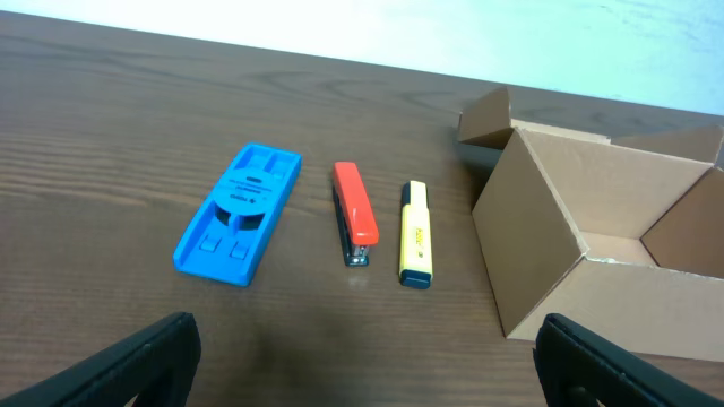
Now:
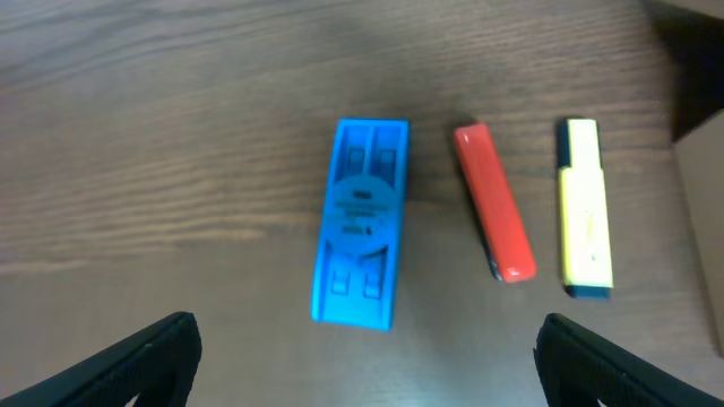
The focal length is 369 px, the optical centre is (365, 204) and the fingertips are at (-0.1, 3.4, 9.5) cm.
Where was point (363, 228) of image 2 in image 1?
[248, 198]
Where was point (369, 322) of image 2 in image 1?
[228, 277]
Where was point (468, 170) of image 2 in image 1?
[339, 181]
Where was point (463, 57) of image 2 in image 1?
[347, 143]
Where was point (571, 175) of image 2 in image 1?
[410, 208]
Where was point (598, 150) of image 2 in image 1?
[427, 200]
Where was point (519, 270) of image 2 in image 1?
[366, 233]
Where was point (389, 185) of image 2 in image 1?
[278, 181]
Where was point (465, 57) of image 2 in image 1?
[349, 144]
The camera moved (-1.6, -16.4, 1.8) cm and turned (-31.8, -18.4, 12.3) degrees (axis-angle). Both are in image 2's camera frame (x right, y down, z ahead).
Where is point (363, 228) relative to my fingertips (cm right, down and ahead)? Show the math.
Match in image 1: (248, 198)
Lens distortion: small
Without the rotation = (248, 198) rotated by (31.8, 18.4, -12.3) degrees = (341, -9)
Shift in y = -9 - 228 = -237 px
Pixels from centre = -9 - 204 = -213 px
Depth = (focal length * move down - pixels from centre * move ahead) / shift = (369 * (-16.4) - (-213) * 1.8) / (-237) = (-6051.6 - (-383.4)) / (-237) = -5668.2 / (-237) = 23.9 cm
Right of the camera = (x - centre x) * depth / focal length = (363 - 365) * 23.9 / 369 = -0.1 cm
Down from the camera = (y - centre y) * depth / focal length = (228 - 204) * 23.9 / 369 = 1.6 cm
Offset = (right, down, depth) - fingertips = (-0.1, 1.6, 23.9) - (-0.1, 3.4, 9.5) = (0.0, -1.8, 14.4) cm
Would closing now pinch that exact spot? no
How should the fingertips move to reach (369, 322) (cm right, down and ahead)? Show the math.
Match in image 1: (228, 277)
Lens distortion: small
Without the rotation = (228, 277) rotated by (31.8, 18.4, -12.3) degrees = (348, 82)
Shift in y = 82 - 322 = -240 px
Pixels from centre = 82 - 204 = -122 px
Depth = (focal length * move down - pixels from centre * move ahead) / shift = (369 * (-16.4) - (-122) * 1.8) / (-240) = (-6051.6 - (-219.6)) / (-240) = -5832 / (-240) = 24.3 cm
Right of the camera = (x - centre x) * depth / focal length = (369 - 365) * 24.3 / 369 = 0.3 cm
Down from the camera = (y - centre y) * depth / focal length = (322 - 204) * 24.3 / 369 = 7.8 cm
Offset = (right, down, depth) - fingertips = (0.3, 7.8, 24.3) - (-0.1, 3.4, 9.5) = (0.4, 4.4, 14.8) cm
Would closing now pinch that exact spot? no
